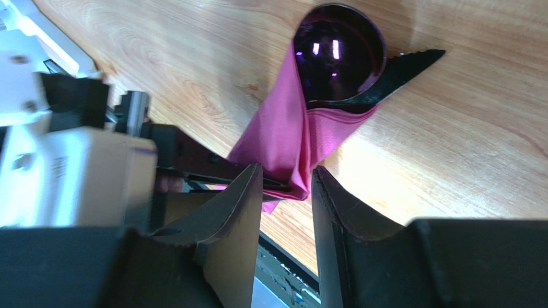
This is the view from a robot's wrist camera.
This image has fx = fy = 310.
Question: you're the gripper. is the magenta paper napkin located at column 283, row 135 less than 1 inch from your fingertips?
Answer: no

